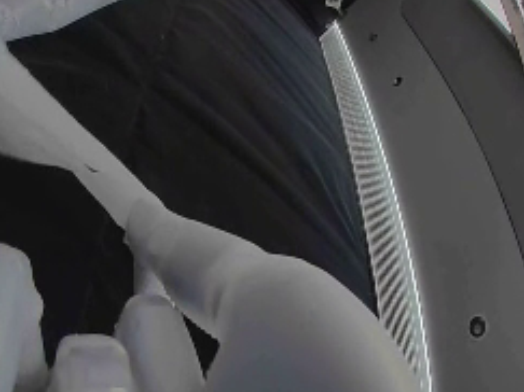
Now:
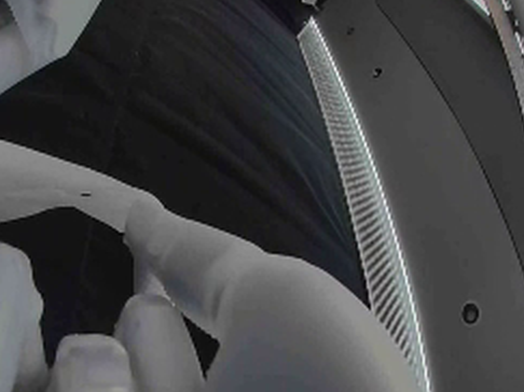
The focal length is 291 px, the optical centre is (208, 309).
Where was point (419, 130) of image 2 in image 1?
[436, 141]
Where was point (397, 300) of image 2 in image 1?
[405, 307]
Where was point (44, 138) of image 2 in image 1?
[69, 108]
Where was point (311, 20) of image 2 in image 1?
[334, 24]
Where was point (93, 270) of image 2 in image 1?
[112, 238]
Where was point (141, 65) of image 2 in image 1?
[167, 49]
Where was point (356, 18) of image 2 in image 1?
[380, 25]
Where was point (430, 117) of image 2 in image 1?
[447, 129]
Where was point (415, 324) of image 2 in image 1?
[421, 332]
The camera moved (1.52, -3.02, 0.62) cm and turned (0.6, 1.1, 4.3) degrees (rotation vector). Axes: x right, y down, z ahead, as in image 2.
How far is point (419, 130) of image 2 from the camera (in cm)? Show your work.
In image 1: (436, 141)
Lens distortion: too large to triangulate
Estimated depth: about 124.0 cm
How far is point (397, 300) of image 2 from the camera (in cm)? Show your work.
In image 1: (405, 307)
Lens distortion: too large to triangulate
Estimated depth: about 130.8 cm
